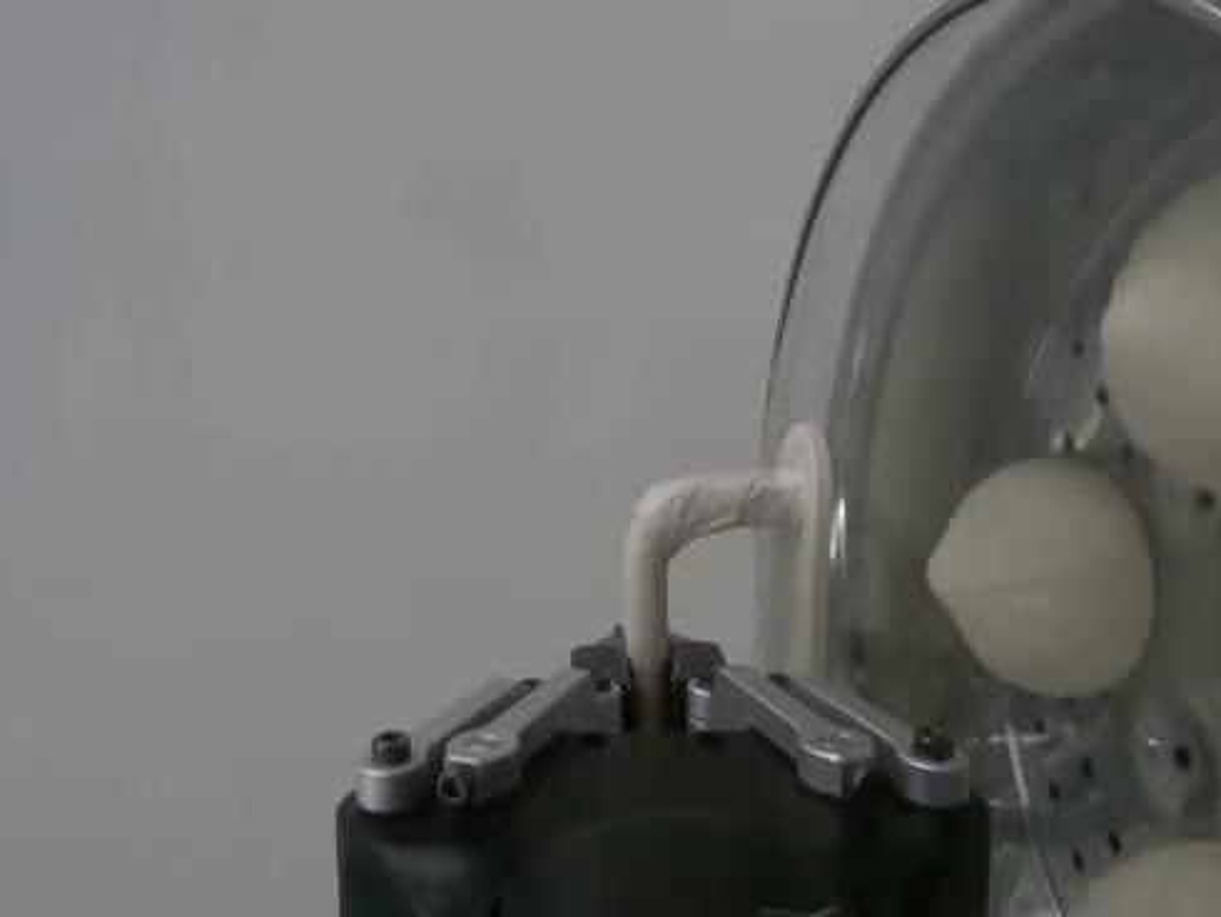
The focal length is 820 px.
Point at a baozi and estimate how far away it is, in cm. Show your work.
Position in the image: (1050, 574)
Edges: (987, 479), (1116, 684)
Apparent size = √((1116 - 987)² + (684 - 479)²) = 242 px
Real size ≈ 7.4 cm
Depth = focal length × real size / apparent size = 820 × 7.4 / 242 = 25.1 cm
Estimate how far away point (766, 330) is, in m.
0.50
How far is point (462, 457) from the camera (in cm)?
49.6
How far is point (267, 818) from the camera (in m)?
0.50
